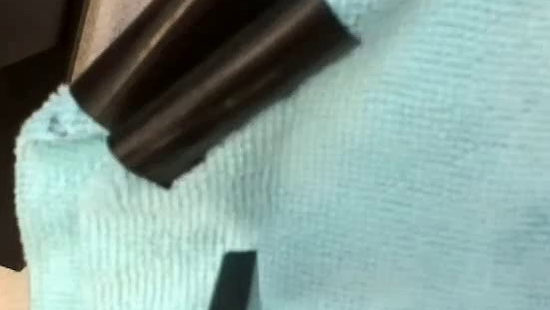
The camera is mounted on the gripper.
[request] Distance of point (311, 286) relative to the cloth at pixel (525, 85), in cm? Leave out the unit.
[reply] 6.8
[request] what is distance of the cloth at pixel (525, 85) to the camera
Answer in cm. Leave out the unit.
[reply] 15.4
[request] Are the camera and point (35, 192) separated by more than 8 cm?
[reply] yes
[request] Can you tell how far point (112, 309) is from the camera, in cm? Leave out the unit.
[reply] 18.2
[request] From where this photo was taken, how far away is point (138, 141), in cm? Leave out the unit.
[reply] 15.5
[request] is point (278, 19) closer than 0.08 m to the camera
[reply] no
